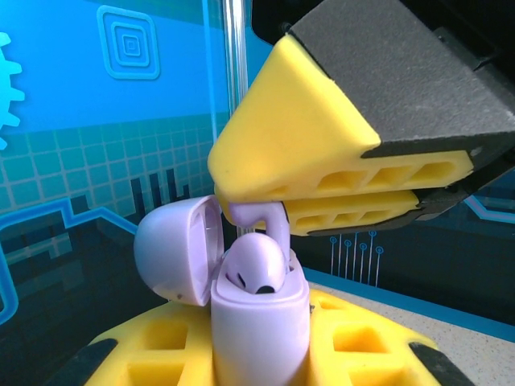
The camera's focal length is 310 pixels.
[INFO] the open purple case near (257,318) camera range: 5 centimetres
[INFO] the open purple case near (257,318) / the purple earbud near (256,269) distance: 1 centimetre
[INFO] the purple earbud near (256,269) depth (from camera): 6 centimetres
